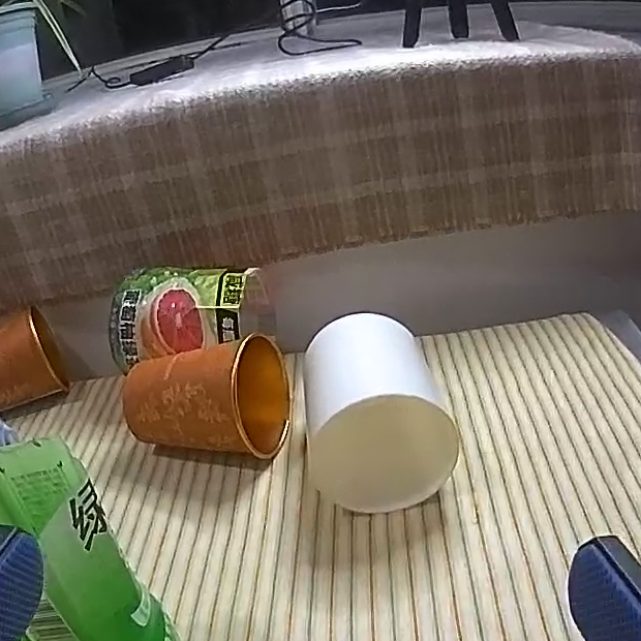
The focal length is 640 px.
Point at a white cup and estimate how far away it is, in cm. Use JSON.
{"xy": [377, 415], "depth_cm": 29.4}
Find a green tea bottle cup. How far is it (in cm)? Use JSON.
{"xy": [79, 599], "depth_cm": 19.4}
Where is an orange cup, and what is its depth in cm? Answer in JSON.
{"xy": [205, 400], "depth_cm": 35.0}
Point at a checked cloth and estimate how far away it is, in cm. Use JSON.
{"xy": [297, 174], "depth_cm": 44.1}
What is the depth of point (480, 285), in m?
0.489
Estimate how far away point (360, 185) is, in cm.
44.7
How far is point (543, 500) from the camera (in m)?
0.309
